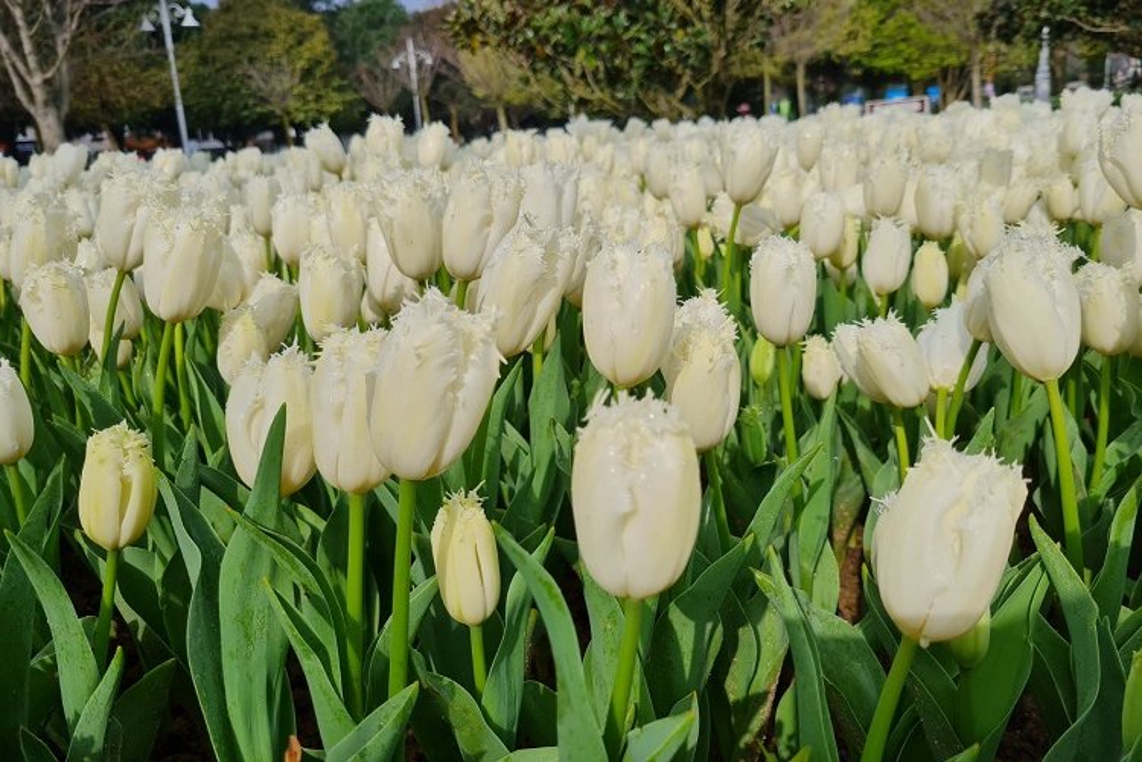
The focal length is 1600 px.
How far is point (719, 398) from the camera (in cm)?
89.2
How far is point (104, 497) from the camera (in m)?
0.874
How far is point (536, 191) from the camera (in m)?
1.194
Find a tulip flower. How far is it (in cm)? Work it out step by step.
Location: (114, 506)
Edge pixels: (102, 662), (124, 424)
Size in pixels = sqrt((124 - 102)^2 + (662 - 424)^2) = 239 px
Physical size ≈ 13.1 cm
Distance = focal length * physical size / size in pixels = 1600 * 13.1 / 239 = 87.7 cm
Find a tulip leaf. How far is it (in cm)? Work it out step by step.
Location: (512, 656)
Edge pixels: (500, 736), (548, 531)
Size in pixels = sqrt((548 - 500)^2 + (736 - 531)^2) = 211 px
Physical size ≈ 11.3 cm
Distance = focal length * physical size / size in pixels = 1600 * 11.3 / 211 = 85.7 cm
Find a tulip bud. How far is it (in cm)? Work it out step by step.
Location: (635, 496)
Edge pixels: (634, 398), (637, 598)
Size in pixels = sqrt((637 - 634)^2 + (598 - 398)^2) = 200 px
Physical size ≈ 8.8 cm
Distance = focal length * physical size / size in pixels = 1600 * 8.8 / 200 = 70.4 cm
